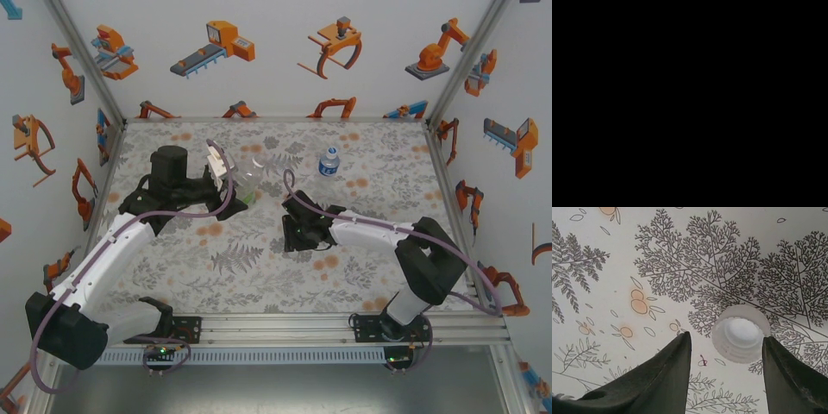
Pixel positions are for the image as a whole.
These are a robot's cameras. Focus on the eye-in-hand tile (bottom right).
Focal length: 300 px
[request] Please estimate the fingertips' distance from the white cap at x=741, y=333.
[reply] 1.5 cm.
